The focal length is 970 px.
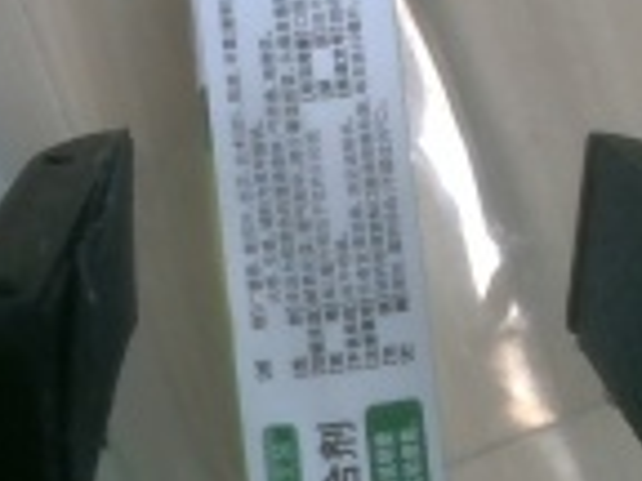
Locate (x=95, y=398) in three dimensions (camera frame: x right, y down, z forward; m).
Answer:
(-0.020, 0.014, 0.085)

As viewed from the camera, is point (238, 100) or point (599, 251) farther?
point (238, 100)

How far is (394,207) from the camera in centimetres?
13.4

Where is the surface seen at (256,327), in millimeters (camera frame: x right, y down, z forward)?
(-9, 12, 133)

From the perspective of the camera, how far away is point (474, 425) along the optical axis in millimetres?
238

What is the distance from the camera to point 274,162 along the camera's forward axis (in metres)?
0.131

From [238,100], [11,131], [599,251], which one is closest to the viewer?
[599,251]

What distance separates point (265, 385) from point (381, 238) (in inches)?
1.00

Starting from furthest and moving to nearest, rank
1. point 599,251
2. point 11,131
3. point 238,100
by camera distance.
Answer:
point 11,131
point 238,100
point 599,251

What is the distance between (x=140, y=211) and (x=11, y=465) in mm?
152

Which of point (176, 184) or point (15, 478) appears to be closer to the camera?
point (15, 478)

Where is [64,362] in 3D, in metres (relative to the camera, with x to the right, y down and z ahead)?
(-0.020, 0.009, 0.076)

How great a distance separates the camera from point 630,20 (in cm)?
23.2

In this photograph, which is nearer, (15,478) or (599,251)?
(15,478)

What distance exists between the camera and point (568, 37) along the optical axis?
0.758 feet

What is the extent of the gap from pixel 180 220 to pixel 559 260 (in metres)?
0.090

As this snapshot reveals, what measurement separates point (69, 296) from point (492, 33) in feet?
0.564

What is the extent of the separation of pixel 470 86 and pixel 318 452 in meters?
0.120

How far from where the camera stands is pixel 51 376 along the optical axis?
0.239 ft

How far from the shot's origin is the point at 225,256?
0.132m

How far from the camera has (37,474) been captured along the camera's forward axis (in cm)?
7.5

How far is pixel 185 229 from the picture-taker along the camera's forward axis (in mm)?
225
